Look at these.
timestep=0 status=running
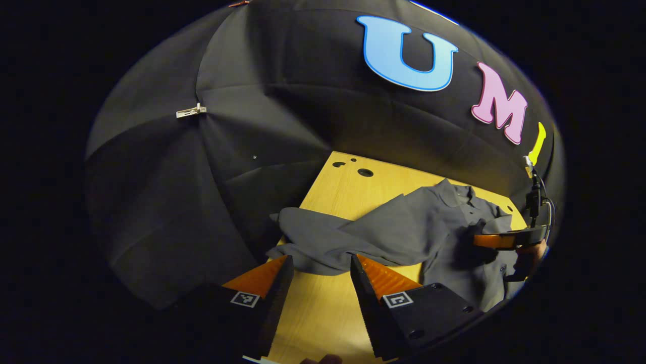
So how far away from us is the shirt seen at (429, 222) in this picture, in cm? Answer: about 33.0 cm
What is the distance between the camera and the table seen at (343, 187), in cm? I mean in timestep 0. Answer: about 44.5 cm
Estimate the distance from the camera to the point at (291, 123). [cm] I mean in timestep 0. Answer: about 52.8 cm
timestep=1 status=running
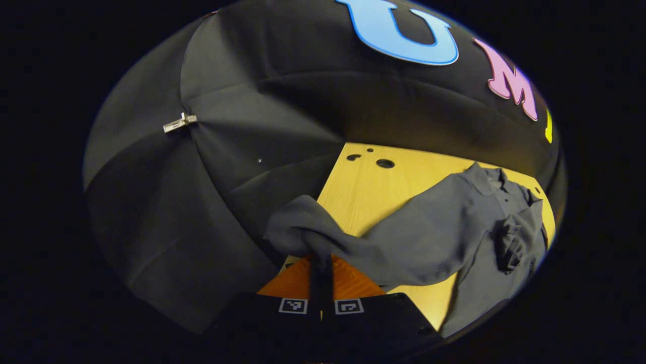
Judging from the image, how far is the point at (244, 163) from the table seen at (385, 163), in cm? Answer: about 41.6 cm
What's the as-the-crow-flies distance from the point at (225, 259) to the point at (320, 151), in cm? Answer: about 52.4 cm
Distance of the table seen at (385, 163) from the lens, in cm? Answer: about 43.3 cm
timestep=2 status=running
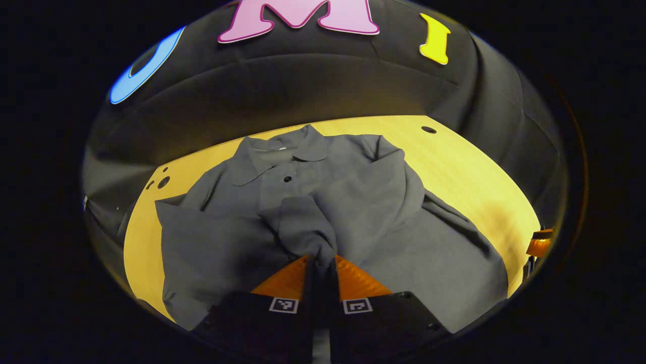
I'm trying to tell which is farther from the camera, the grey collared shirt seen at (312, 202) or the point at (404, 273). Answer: the grey collared shirt seen at (312, 202)
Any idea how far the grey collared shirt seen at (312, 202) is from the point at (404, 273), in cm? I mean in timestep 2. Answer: about 15.4 cm
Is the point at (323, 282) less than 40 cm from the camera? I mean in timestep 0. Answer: yes
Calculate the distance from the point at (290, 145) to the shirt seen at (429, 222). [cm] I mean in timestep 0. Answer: about 52.4 cm
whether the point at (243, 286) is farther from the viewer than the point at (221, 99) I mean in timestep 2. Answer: no
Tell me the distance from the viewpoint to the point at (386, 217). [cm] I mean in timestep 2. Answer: about 18.9 cm
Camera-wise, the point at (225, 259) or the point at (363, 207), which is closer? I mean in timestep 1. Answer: the point at (363, 207)
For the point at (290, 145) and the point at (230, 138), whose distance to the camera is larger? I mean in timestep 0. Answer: the point at (290, 145)
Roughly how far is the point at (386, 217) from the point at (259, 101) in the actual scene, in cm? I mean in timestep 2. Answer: about 39.6 cm
